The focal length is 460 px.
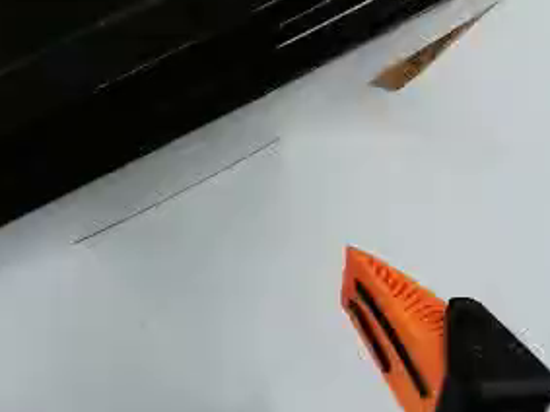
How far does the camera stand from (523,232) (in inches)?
42.18

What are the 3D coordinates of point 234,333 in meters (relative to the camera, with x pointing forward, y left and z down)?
(0.916, 0.081, 0.242)

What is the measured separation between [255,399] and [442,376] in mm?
854

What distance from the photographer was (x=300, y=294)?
0.95 m

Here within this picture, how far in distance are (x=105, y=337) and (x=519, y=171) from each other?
0.88 meters

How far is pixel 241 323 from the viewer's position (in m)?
0.92

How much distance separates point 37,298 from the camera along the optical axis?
32.29 inches

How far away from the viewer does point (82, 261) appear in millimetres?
842

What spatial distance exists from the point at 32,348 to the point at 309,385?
53.0cm

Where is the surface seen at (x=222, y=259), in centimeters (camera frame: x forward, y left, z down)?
(91.2, 10.3, 10.3)

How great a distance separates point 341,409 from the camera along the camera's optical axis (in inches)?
38.10

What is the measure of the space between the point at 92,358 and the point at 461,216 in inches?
30.50

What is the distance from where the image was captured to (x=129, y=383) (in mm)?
863

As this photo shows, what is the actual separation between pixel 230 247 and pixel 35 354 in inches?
16.57

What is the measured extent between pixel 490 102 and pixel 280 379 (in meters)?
0.70

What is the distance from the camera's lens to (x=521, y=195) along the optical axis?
1072 millimetres

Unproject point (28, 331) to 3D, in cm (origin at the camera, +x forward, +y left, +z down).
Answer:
(81.5, 46.0, 24.2)

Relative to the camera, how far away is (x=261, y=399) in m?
0.93
